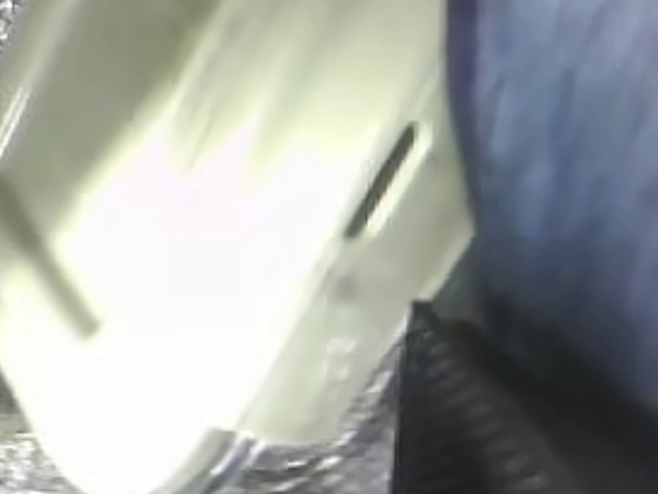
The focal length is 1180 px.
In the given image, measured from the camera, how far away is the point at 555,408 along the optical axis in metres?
0.102

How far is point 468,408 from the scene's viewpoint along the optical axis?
0.103 meters

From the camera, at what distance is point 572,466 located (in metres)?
0.092

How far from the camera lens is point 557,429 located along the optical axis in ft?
0.321

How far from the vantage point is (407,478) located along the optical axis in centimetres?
12.0
